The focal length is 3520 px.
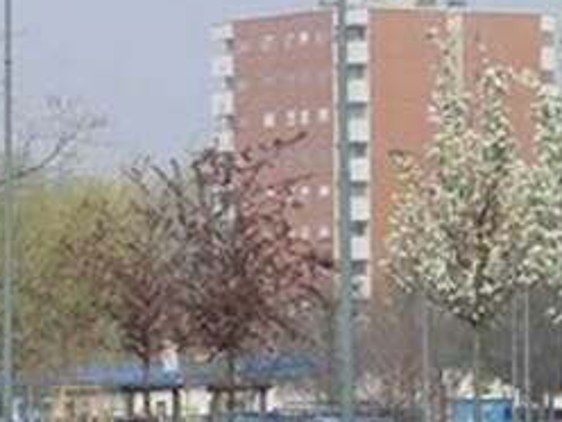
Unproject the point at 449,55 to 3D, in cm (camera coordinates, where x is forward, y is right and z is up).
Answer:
(5803, 278, 256)

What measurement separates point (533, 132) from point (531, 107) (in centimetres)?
152

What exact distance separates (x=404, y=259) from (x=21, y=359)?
72.3 feet

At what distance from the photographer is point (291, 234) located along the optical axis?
58065 millimetres

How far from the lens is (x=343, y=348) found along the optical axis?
45.1 metres

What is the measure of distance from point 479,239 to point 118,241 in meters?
12.1

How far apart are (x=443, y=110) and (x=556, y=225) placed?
15.9 feet

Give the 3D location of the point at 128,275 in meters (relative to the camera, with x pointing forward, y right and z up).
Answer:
(59.92, -2.60, -1.10)

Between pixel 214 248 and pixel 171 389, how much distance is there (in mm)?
5100

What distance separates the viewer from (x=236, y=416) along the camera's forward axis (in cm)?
6696

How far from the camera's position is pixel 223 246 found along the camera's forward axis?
2225 inches

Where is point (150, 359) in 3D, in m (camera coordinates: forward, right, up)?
(61.15, -2.26, -2.58)

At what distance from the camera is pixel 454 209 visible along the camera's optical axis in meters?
56.9

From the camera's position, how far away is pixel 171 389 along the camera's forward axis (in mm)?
61052

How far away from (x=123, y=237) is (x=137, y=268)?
727 cm

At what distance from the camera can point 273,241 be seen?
56667mm

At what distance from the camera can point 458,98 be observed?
189 feet

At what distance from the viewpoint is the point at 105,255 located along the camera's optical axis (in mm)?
62394
